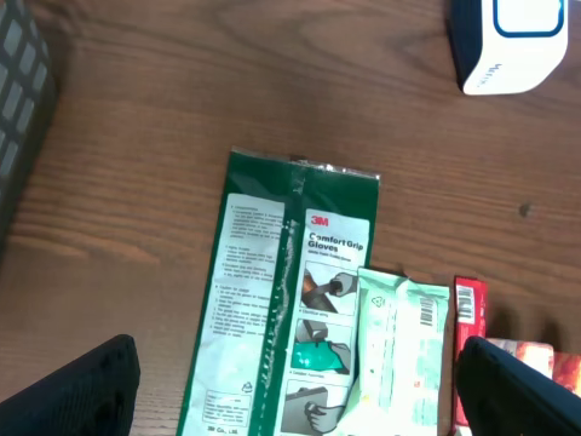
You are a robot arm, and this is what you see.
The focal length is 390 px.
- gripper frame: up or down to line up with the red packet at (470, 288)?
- Move down.
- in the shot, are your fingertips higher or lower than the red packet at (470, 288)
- The fingertips are lower in the shot.
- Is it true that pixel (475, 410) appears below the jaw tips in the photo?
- Yes.
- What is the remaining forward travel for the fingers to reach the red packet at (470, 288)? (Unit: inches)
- That'd be 8.7 inches.
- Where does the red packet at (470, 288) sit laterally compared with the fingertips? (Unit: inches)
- Looks like 6.3 inches right.
